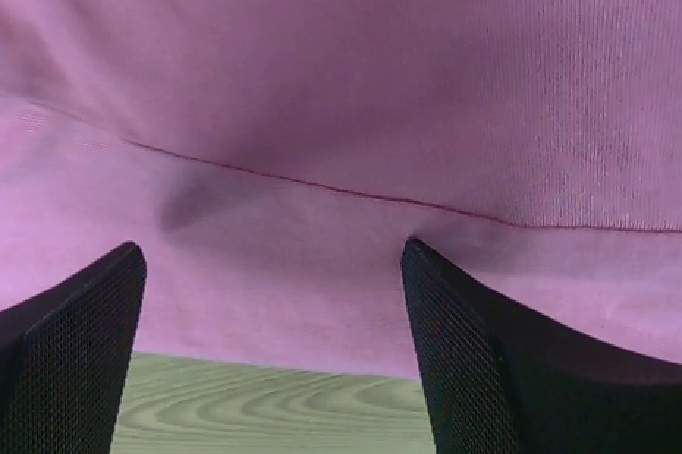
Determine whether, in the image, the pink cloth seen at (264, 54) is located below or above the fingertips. In the image, the pink cloth seen at (264, 54) is above the fingertips.
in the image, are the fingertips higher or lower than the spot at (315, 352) In the image, the fingertips appear higher than the spot at (315, 352).
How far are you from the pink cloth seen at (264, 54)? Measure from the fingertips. Around 0.052 m to the pink cloth.
